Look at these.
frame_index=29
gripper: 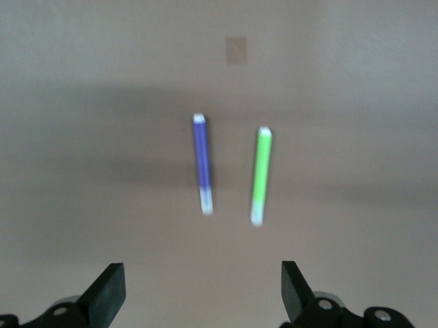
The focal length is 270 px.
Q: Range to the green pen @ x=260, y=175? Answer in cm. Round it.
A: About 35 cm.
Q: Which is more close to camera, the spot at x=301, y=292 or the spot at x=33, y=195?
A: The spot at x=301, y=292.
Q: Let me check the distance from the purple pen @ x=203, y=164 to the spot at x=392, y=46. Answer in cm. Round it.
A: About 26 cm.
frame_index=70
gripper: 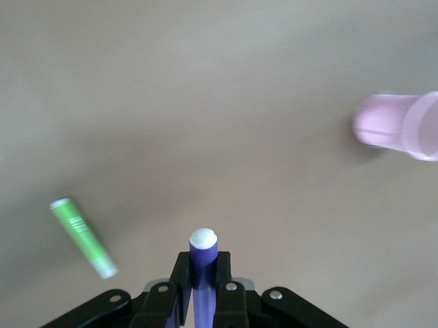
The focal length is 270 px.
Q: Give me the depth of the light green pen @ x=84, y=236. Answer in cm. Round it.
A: About 36 cm.
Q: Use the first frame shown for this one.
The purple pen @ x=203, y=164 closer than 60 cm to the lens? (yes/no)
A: Yes.
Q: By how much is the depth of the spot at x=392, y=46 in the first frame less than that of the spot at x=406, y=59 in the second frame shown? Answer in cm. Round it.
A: 12 cm.
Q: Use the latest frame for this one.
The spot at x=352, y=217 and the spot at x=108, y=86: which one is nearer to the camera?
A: The spot at x=108, y=86.
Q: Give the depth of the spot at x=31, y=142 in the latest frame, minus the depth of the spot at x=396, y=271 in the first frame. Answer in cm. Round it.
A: -7 cm.
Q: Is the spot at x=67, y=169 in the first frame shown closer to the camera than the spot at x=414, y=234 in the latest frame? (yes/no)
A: Yes.
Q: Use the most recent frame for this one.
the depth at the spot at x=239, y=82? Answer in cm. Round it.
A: About 36 cm.
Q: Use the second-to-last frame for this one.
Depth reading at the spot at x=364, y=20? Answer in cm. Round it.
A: About 29 cm.
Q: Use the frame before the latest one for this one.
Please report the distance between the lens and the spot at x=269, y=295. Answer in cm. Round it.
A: About 42 cm.
